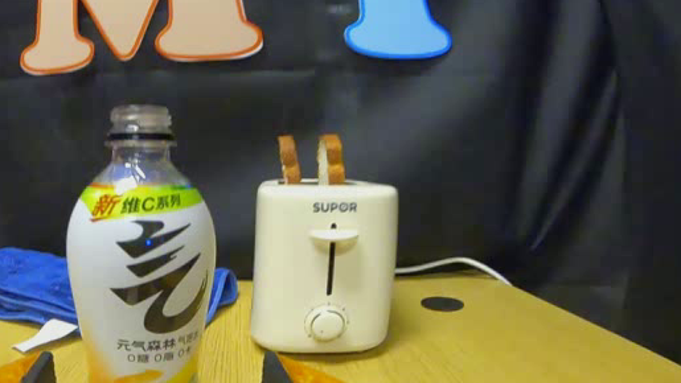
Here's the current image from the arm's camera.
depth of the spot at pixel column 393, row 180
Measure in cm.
66.3 centimetres

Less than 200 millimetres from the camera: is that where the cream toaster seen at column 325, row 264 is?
no

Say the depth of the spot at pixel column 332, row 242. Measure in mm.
377 millimetres

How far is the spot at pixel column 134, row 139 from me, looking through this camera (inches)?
6.5 inches

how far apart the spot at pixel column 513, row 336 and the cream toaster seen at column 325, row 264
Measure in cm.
25.8 centimetres

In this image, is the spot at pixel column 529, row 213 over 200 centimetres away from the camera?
no

